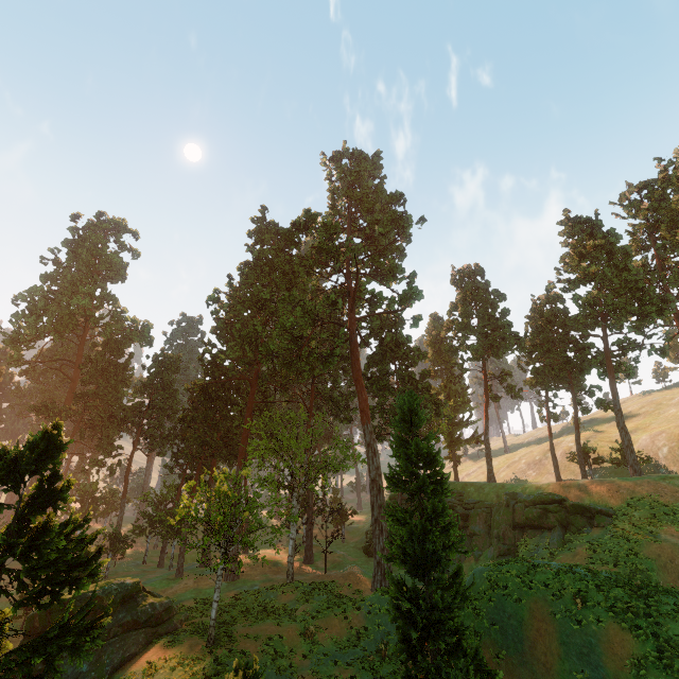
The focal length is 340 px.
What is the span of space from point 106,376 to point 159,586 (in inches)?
1177

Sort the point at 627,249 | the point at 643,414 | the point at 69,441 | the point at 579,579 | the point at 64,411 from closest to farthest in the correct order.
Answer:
the point at 69,441, the point at 579,579, the point at 627,249, the point at 64,411, the point at 643,414

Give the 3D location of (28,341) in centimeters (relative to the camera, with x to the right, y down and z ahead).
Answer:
(-4520, 23, 4928)

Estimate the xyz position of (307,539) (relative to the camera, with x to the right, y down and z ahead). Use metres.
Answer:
(-3.82, 23.64, 40.12)

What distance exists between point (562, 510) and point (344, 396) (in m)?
27.3

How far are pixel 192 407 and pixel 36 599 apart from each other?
2866 cm

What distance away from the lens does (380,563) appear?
2839cm

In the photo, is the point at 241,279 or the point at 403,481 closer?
the point at 403,481

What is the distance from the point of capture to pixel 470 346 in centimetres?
4547

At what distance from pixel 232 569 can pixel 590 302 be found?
1791 inches

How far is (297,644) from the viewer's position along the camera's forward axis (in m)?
21.9

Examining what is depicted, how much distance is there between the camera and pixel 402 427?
20.8 metres

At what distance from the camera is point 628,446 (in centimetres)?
3281

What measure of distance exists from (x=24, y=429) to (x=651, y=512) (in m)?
101

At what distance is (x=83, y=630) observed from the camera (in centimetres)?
1257

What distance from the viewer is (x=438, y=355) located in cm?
6097

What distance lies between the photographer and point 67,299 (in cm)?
5409

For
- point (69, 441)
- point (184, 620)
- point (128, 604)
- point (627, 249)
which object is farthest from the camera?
point (627, 249)

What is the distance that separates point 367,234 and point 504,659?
41287 millimetres

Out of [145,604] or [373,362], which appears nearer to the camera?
[145,604]

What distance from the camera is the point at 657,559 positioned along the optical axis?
22719 millimetres

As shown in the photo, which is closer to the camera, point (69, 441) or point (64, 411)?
point (69, 441)

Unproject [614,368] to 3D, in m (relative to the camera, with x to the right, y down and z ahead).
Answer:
(31.27, 3.31, 38.56)
